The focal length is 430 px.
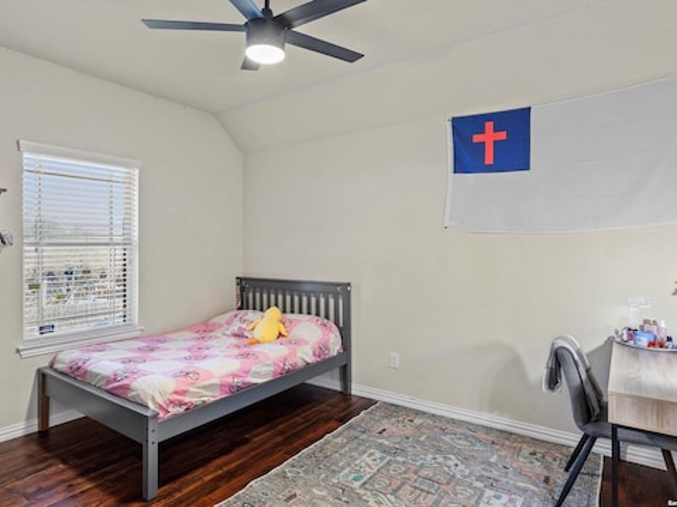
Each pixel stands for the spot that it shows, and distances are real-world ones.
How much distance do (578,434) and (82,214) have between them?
3.93 metres

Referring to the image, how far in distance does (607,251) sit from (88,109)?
389 centimetres

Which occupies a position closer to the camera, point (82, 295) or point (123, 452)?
point (123, 452)

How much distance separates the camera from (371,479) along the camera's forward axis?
2.43m

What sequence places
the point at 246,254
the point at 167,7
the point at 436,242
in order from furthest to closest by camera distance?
the point at 246,254
the point at 436,242
the point at 167,7

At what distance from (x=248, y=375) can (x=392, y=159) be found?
6.92 feet

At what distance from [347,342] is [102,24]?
2994 millimetres

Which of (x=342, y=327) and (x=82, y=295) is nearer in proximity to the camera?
(x=82, y=295)

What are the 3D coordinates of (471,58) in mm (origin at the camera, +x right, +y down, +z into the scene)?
(894, -1320, 2925)

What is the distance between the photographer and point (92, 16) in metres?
2.44

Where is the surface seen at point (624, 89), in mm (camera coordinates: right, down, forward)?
(1758, -1015, 2720)

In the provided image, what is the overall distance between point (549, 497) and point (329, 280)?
92.7 inches

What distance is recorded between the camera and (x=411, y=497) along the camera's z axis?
2.27 m

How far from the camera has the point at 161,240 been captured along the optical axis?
382 centimetres

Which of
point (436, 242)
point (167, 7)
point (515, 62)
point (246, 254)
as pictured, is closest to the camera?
point (167, 7)

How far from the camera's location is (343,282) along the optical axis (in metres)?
3.95

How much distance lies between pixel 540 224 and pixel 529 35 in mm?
1212

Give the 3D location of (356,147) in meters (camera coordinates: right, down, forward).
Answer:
(0.15, -0.96, 3.87)

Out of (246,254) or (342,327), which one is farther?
(246,254)

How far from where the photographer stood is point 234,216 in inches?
180

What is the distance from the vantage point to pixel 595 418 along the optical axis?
222 centimetres

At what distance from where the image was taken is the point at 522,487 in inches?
94.1

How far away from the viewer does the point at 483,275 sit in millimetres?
3269
